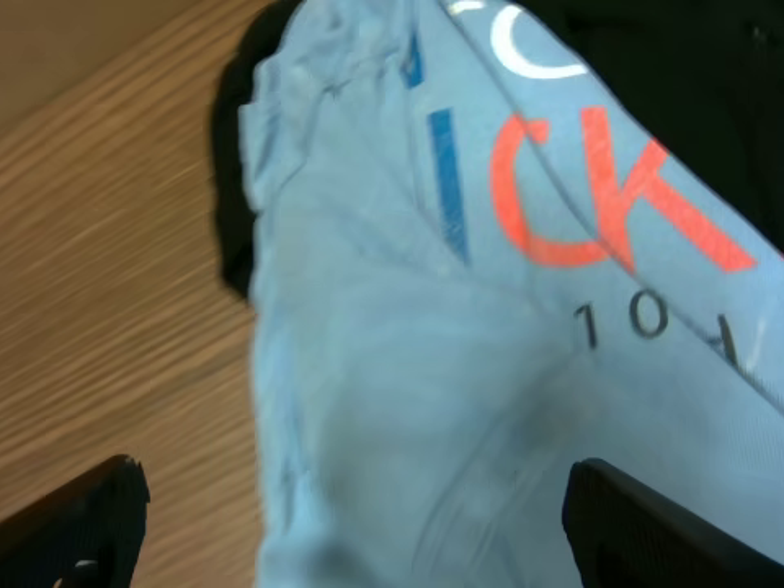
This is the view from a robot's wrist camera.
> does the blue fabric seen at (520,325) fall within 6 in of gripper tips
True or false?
true
